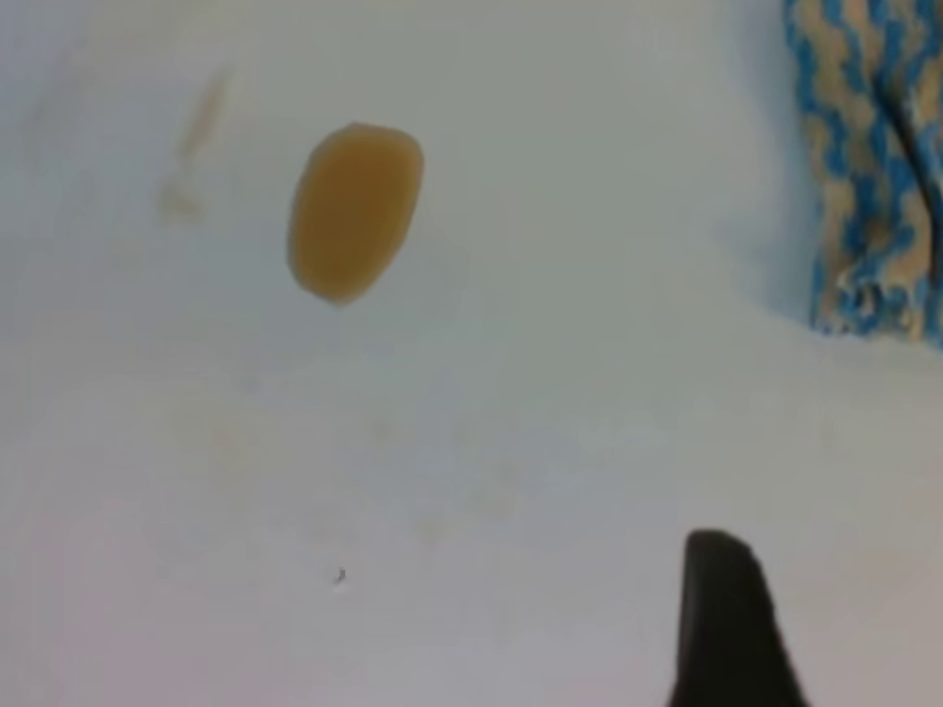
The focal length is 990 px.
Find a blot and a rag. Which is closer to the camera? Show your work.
Blot: pixel (354, 210), depth ≈ 35.2 cm
Rag: pixel (916, 145), depth ≈ 28.6 cm
Comparison: 28.6 < 35.2
Closer: rag
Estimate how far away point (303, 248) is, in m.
0.36
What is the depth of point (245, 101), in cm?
37.0
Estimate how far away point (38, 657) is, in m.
0.38
